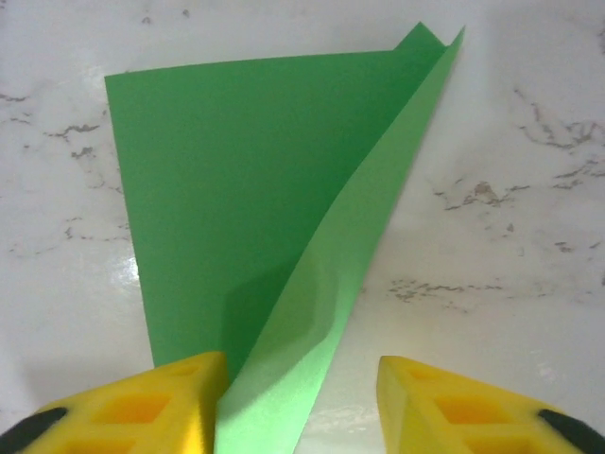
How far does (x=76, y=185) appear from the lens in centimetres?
11.0

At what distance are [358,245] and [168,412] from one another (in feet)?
0.193

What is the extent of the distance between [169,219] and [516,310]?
0.101 metres

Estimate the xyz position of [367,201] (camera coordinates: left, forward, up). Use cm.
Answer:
(-1.7, 9.7, 0.7)

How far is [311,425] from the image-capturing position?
0.372 feet

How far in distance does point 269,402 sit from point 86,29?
0.371ft

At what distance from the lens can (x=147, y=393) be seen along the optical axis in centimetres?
7.1

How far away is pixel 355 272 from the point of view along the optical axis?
102mm

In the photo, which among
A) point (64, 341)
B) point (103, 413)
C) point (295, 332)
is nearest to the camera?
point (103, 413)

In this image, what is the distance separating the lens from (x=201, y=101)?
0.099 meters

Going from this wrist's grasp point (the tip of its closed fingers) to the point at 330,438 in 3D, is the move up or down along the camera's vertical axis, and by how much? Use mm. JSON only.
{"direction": "down", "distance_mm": 28}

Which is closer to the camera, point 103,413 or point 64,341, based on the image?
point 103,413

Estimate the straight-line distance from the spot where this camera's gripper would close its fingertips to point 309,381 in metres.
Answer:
0.012

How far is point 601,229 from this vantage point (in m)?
0.099

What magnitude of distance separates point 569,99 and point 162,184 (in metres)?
0.111

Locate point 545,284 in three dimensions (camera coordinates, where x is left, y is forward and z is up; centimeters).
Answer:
(-6.8, 10.2, -1.5)

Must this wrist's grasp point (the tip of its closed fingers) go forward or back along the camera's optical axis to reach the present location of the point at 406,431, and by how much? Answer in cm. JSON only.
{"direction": "back", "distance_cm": 2.3}

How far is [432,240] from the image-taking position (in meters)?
0.103

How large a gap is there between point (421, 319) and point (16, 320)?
0.411 feet

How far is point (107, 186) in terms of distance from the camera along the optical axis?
0.357 ft

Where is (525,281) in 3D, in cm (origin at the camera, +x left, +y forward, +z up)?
(-6.2, 10.3, -1.4)

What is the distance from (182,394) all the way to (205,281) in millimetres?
40

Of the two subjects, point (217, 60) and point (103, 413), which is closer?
point (103, 413)

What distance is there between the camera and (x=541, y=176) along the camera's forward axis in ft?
0.324

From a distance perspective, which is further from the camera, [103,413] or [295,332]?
[295,332]

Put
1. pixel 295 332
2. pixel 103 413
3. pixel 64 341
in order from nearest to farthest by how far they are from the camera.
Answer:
pixel 103 413 → pixel 295 332 → pixel 64 341

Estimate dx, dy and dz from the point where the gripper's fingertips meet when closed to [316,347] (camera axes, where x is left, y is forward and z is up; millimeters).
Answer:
(-3, 6, 5)
